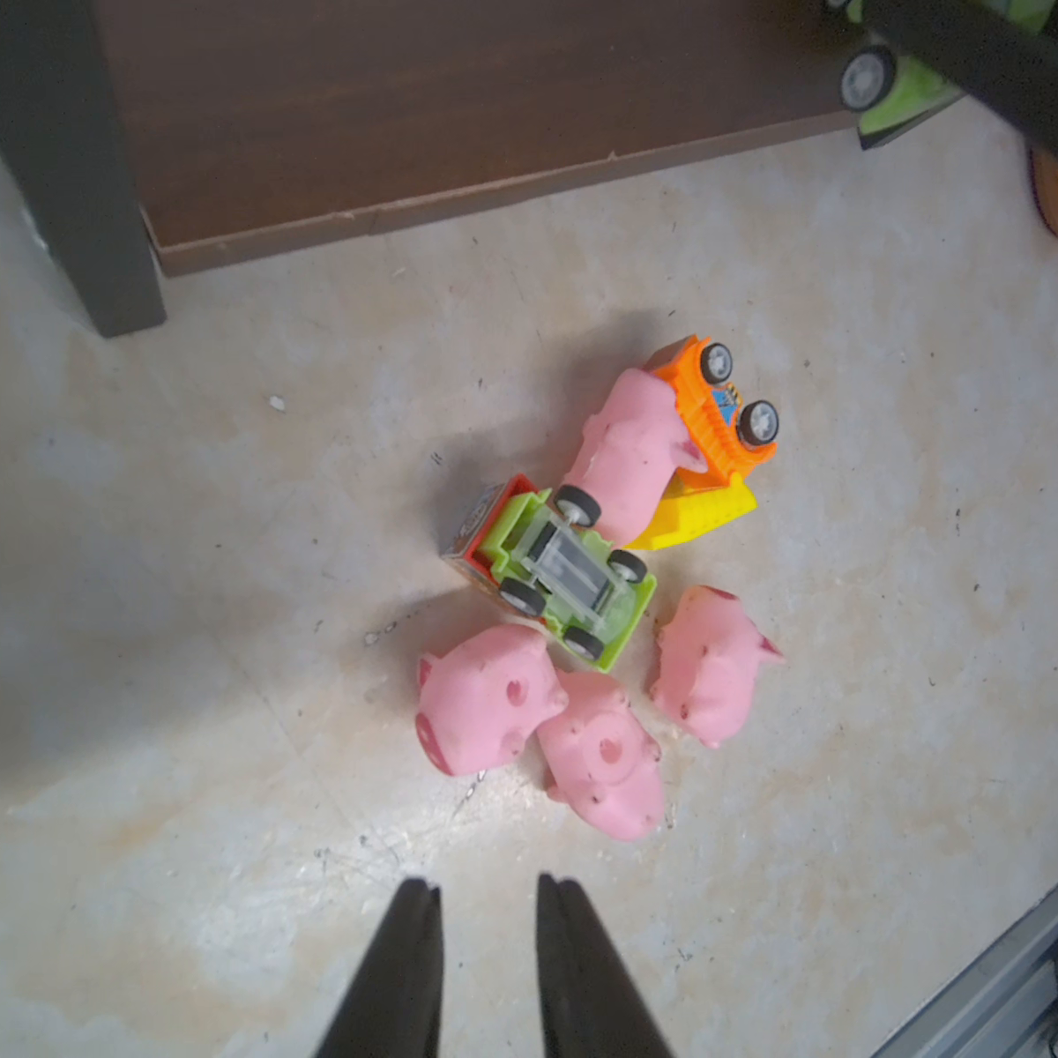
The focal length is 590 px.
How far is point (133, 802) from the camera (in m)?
0.142
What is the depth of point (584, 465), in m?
0.164
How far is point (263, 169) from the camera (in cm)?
11.3
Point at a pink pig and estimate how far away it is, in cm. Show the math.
Location: (713, 648)
Opposite edges: (674, 721), (743, 611)
Size in the image = √((743 - 674)² + (721 - 611)²) = 130 px
True size ≈ 3.9 cm
Distance = focal length · true size / size in the image = 590 · 3.9 / 130 = 17.7 cm
